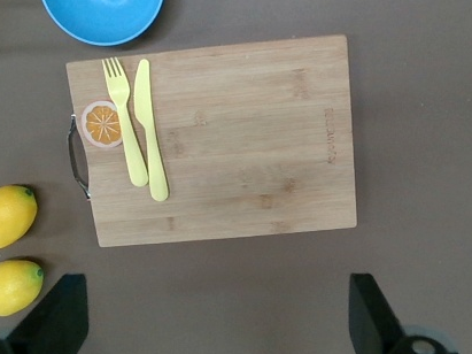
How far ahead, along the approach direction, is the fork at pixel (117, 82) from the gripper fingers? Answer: It's 14.4 inches.
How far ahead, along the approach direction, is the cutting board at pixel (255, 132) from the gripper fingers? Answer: It's 14.7 inches.
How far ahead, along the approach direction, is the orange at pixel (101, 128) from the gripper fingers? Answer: It's 14.7 inches.
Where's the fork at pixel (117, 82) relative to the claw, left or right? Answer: Pretty sure it's left.
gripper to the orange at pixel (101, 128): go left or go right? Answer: It's left for the orange at pixel (101, 128).
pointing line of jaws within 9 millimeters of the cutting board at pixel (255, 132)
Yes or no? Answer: No.
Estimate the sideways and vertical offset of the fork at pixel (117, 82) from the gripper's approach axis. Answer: The gripper should go 5.6 inches to the left and 2.7 inches up.
